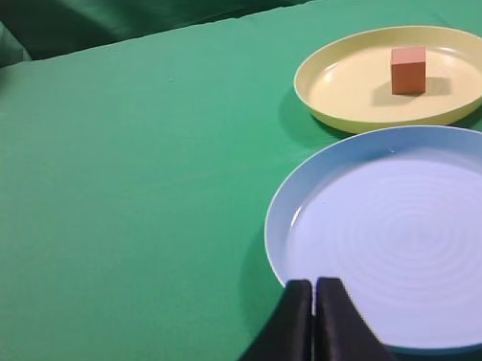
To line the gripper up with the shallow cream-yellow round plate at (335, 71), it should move 27 millimeters right and 8 millimeters up.
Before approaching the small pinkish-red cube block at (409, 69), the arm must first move 93 millimeters right and 18 millimeters up.
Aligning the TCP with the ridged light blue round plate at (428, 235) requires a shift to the right.
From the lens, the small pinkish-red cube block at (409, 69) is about 450 millimeters away.
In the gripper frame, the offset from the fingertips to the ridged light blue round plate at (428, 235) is 78 millimeters right, 70 millimeters down and 184 millimeters forward.
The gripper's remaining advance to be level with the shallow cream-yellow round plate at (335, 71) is 426 millimeters.
